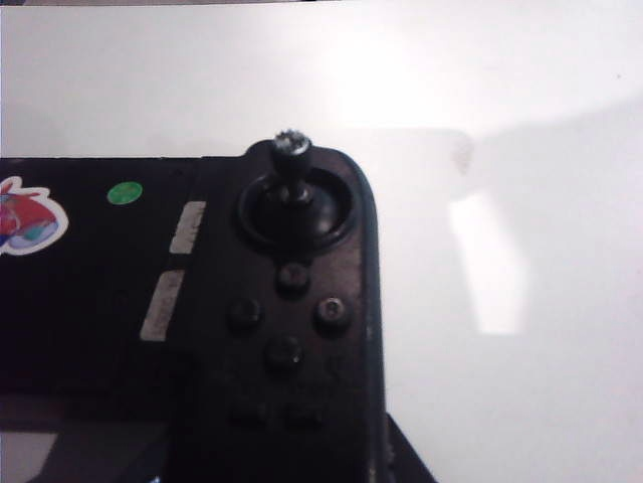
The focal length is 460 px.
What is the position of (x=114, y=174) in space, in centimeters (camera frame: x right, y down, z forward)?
(-6.6, -2.0, 14.2)

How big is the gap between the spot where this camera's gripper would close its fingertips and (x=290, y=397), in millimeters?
14

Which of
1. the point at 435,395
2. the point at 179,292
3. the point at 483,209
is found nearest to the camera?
the point at 179,292

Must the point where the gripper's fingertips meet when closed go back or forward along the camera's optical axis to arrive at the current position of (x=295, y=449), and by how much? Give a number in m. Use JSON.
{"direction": "back", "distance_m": 0.017}

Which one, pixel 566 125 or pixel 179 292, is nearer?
pixel 179 292

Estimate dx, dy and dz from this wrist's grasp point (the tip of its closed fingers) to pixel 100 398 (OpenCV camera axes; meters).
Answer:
(-0.040, -0.003, 0.003)

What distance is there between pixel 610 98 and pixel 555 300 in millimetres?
103

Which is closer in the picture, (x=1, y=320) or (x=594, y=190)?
(x=1, y=320)

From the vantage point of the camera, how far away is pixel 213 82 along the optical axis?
205mm

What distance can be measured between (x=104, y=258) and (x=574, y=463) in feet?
0.434

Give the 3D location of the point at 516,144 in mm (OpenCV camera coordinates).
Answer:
(74, -37, 178)

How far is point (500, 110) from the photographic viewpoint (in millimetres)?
189

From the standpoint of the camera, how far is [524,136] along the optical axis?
7.11 inches

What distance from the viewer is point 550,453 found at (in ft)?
0.390

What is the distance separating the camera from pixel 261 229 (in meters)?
0.109

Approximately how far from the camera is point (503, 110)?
0.189 metres

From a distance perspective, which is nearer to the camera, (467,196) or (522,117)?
(467,196)

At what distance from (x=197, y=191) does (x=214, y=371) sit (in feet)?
0.206

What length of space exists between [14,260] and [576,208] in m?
0.175

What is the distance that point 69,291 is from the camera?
115 millimetres

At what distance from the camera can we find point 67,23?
0.770 ft

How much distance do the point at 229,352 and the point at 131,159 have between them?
0.085m

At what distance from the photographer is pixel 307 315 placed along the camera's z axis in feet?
0.310

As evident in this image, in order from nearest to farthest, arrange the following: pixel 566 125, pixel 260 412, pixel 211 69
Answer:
pixel 260 412
pixel 566 125
pixel 211 69

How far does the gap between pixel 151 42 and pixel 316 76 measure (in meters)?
0.086

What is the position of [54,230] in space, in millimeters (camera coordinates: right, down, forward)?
(-75, -3, 127)

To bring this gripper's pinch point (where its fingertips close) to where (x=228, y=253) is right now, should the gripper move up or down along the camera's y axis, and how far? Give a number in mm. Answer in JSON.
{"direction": "up", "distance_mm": 34}
